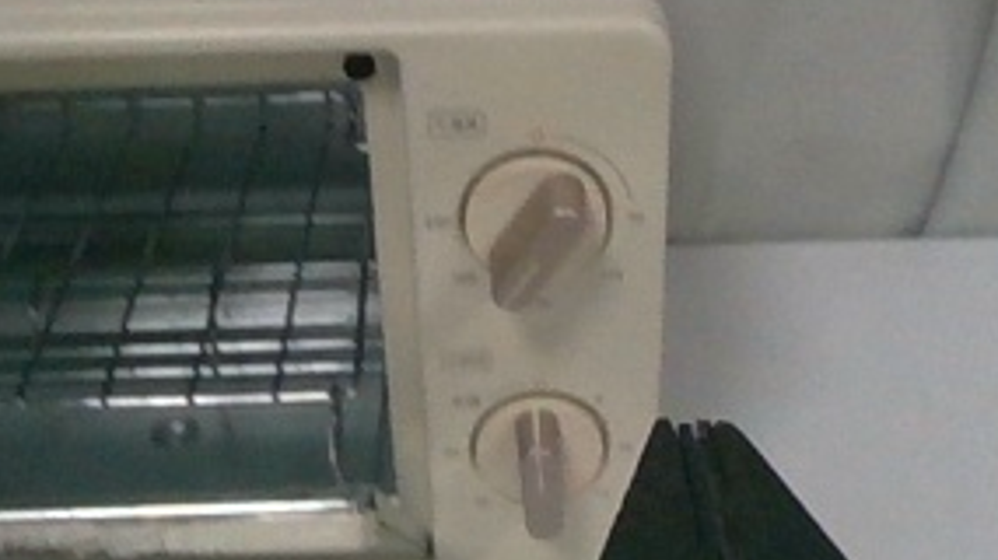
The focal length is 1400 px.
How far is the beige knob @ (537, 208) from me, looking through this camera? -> Roughly 0.335 metres.
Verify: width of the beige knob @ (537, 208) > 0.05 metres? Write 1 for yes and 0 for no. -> 0
